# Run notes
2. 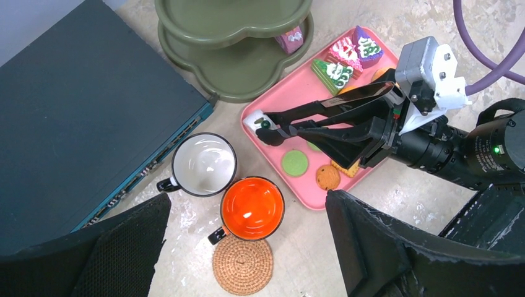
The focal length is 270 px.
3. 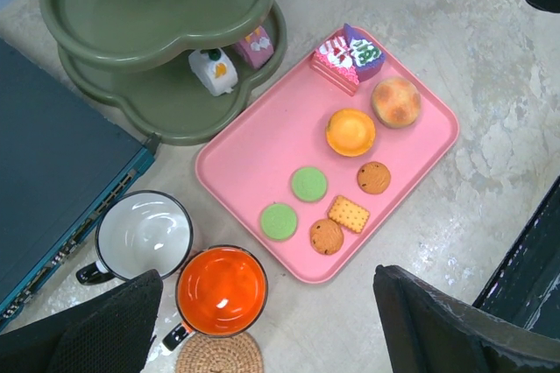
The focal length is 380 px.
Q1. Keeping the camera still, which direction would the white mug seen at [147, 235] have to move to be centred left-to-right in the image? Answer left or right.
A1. right

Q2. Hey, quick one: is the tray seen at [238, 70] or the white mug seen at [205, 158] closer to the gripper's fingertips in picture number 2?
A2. the white mug

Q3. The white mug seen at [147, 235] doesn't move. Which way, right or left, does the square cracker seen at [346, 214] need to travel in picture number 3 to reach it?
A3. left

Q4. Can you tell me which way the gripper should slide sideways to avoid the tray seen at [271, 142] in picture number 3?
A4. right

